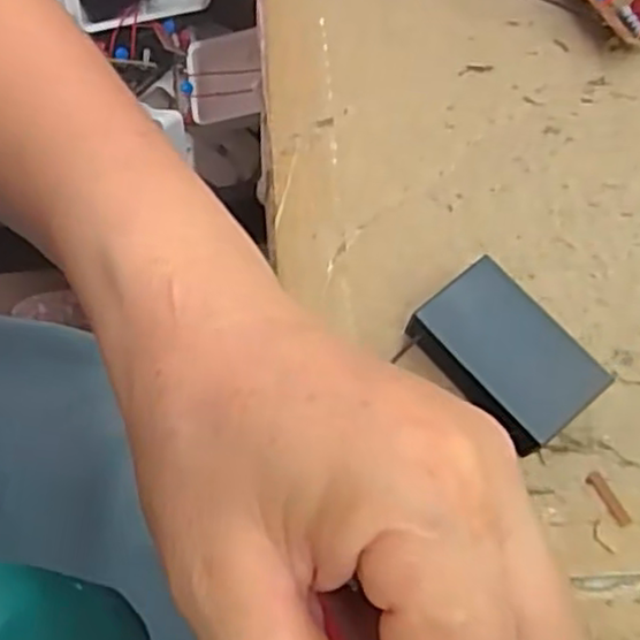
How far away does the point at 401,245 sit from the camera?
0.789 ft

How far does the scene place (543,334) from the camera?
8.50 inches

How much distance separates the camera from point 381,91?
0.852 feet

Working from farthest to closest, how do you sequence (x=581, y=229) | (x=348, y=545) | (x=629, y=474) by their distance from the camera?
(x=581, y=229), (x=629, y=474), (x=348, y=545)

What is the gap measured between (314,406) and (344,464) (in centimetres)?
1.2

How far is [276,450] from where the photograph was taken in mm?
134

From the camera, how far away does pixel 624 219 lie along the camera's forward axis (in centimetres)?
24.6

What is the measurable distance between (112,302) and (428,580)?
0.088 meters

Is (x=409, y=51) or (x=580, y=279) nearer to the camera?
(x=580, y=279)

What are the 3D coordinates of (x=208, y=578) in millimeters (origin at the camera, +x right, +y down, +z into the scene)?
(-20, 46, 137)

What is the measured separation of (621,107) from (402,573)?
0.636ft

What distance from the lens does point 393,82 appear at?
261mm

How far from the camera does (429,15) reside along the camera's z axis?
271mm

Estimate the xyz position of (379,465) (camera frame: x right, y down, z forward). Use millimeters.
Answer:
(10, 24, 129)

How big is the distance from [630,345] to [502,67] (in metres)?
0.102

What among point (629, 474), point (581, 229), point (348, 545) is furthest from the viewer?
point (581, 229)

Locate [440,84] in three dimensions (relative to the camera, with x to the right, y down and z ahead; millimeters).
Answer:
(40, -79, 260)

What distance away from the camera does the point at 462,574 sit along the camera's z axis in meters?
0.126

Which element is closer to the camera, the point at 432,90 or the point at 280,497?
the point at 280,497

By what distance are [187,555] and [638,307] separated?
16.0 centimetres

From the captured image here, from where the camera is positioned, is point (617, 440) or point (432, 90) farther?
point (432, 90)

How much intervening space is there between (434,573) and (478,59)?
193mm

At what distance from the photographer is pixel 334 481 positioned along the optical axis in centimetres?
12.9
